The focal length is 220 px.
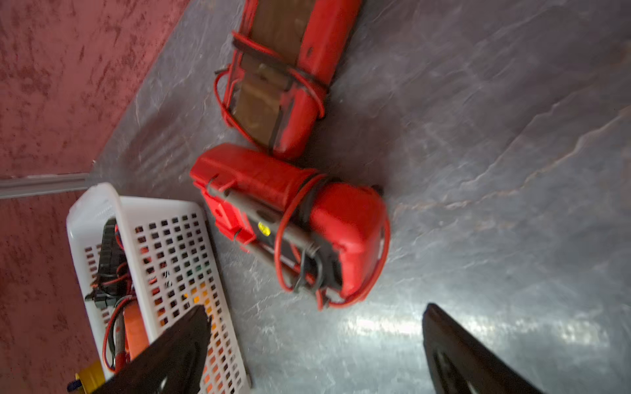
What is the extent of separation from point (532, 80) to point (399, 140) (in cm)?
7.4

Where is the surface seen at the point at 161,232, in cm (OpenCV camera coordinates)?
(-17.0, 4.2, 25.0)

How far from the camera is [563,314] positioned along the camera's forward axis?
0.131 meters

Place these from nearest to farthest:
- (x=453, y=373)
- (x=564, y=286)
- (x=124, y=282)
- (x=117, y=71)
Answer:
1. (x=453, y=373)
2. (x=564, y=286)
3. (x=124, y=282)
4. (x=117, y=71)

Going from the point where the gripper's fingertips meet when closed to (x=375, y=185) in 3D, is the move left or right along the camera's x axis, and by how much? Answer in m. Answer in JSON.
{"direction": "right", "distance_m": 0.051}

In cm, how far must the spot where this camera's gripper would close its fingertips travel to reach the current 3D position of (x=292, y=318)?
18.4

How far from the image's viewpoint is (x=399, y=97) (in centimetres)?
16.0

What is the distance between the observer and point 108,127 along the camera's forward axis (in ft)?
1.630

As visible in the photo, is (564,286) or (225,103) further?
(225,103)

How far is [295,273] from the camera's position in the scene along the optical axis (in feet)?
0.511

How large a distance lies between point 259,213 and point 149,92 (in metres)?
0.349

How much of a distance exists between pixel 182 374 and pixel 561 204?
0.200 meters

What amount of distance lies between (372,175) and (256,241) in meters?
0.113

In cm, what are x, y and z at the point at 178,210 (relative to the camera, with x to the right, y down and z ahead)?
(-16.7, 2.1, 27.9)

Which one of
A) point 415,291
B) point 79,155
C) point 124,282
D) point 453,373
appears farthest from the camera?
point 79,155

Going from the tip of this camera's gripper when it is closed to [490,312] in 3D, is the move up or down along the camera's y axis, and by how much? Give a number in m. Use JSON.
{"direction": "down", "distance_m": 0.025}

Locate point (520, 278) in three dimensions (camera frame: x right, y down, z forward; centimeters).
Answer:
(13.1, 5.0, 13.8)

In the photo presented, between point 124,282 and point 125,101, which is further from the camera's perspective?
point 125,101

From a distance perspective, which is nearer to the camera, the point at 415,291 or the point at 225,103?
the point at 415,291

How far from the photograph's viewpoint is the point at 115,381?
0.196ft

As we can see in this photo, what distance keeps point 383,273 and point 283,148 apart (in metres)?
0.128

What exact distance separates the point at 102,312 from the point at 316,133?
1.471 ft

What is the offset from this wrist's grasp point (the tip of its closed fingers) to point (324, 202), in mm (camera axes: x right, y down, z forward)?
(7, -46, 37)

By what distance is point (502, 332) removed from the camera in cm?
14.8

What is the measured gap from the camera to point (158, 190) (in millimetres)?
392

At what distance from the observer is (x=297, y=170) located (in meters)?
0.160

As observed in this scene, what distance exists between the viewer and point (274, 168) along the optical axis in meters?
0.164
